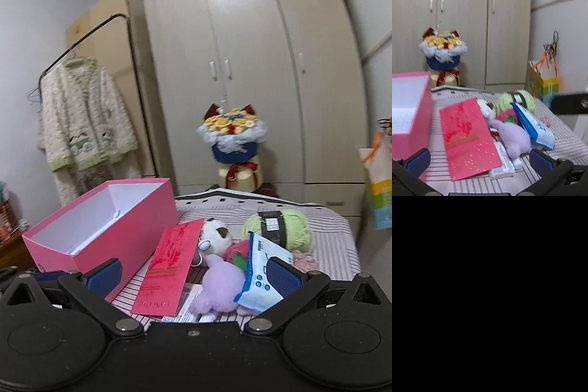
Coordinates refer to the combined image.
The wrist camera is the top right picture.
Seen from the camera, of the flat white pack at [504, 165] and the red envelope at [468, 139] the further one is the red envelope.
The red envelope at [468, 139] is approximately 9 centimeters in width.
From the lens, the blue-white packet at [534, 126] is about 30 centimeters away.
